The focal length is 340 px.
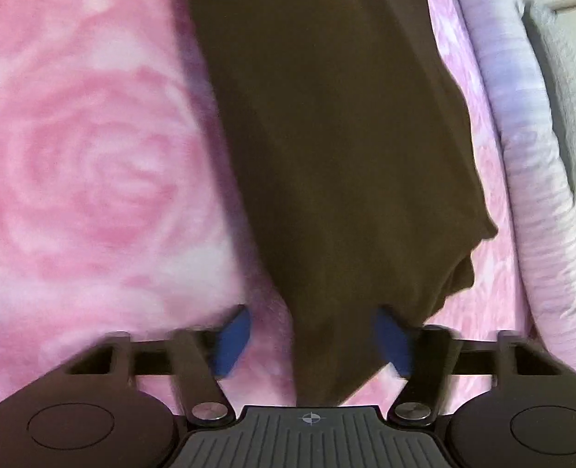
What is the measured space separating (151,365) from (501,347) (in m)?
0.09

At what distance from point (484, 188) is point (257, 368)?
1.299 ft

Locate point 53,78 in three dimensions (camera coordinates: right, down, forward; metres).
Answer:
(-0.090, -0.058, 0.099)

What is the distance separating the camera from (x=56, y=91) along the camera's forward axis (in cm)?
10.0

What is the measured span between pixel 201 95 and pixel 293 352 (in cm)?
12.6

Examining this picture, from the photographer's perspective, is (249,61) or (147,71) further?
(249,61)

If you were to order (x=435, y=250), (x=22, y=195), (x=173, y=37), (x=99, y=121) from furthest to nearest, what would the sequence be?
(x=435, y=250), (x=173, y=37), (x=99, y=121), (x=22, y=195)

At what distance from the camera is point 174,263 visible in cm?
13.3

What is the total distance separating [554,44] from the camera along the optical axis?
1.395 ft

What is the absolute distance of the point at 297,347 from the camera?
0.504 ft

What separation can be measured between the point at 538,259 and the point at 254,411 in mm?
623

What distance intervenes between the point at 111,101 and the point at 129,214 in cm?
4.6

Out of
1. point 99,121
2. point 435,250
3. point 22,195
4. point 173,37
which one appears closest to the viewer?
point 22,195

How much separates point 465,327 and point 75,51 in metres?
0.39

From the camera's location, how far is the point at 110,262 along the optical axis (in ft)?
0.38

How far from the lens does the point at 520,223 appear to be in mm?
502

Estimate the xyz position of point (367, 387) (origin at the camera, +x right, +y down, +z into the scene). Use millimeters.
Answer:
(52, 103, 211)

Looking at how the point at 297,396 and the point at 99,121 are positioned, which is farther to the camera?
the point at 297,396

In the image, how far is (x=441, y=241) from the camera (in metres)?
0.26

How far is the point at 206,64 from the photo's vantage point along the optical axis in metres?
0.15

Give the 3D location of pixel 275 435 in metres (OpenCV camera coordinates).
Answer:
(-0.003, 0.035, 0.052)

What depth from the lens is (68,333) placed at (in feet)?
0.33

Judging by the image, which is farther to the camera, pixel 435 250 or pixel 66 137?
pixel 435 250
